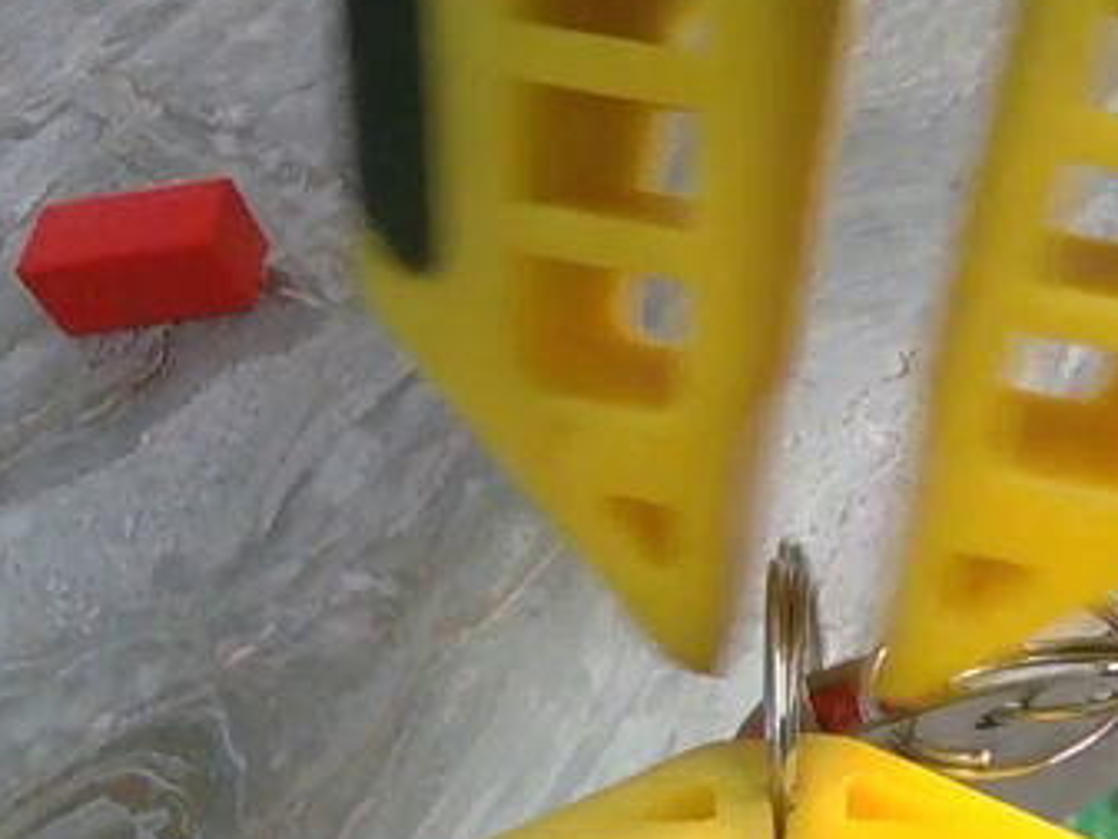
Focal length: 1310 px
Query: right or left: where does the red block at [144, 253] have to go to get to the keys?
Result: Right.
Query: Would you say the red block at [144, 253] is closer to the viewer than the keys, or farther from the viewer?
Result: Farther.
Query: Is the red block at [144, 253] too wide to be grasped by fingers that can open only to 0.8 inches? Answer yes or no.
Result: Yes.
Query: To put the keys at the red block at [144, 253], which way in the frame must it move? Answer with up or down.
Result: Up.
